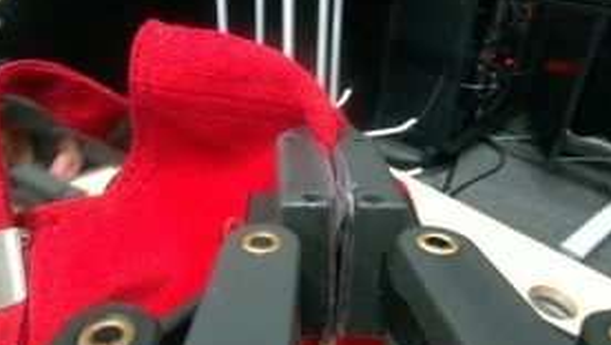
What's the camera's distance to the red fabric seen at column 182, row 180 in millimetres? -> 142
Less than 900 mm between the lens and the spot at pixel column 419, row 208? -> yes
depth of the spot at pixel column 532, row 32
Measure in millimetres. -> 2016
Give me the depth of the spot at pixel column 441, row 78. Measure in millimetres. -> 1761
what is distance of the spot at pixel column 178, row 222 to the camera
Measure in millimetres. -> 139
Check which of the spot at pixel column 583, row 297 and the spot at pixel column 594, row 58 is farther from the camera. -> spot at pixel column 594, row 58
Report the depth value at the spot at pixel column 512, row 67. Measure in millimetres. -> 2066
